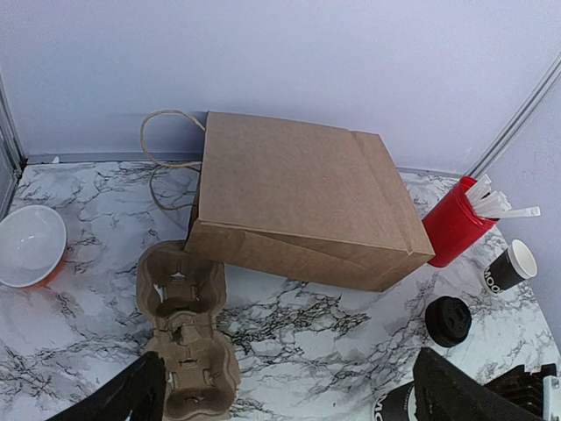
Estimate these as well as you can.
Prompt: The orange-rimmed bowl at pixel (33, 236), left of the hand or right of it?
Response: left

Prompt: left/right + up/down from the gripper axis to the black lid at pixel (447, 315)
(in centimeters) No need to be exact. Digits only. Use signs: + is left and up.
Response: [-26, -23]

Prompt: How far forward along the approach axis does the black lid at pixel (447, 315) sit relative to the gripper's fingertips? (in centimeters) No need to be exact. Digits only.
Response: 25

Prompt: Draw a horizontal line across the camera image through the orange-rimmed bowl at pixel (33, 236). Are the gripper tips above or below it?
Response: below

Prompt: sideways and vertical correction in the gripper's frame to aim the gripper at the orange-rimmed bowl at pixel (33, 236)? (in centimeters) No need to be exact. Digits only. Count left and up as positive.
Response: [34, -6]

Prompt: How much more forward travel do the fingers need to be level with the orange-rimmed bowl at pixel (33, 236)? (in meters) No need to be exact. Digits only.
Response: 0.20

